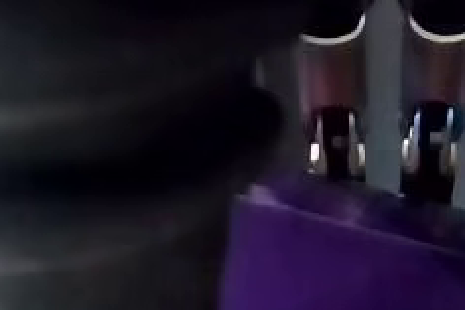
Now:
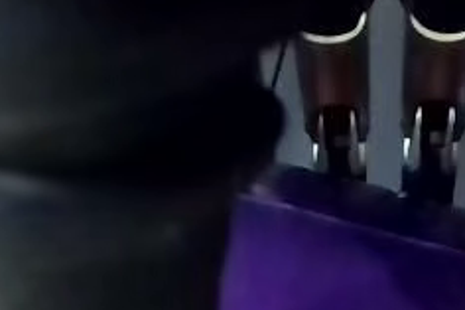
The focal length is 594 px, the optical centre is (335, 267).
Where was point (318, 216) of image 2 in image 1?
on the gripper
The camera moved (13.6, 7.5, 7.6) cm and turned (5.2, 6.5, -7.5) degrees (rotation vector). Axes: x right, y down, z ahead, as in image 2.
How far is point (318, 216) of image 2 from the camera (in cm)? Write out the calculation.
Match in image 1: it moves with the camera, so can't triangulate
Depth ≈ 9.9 cm
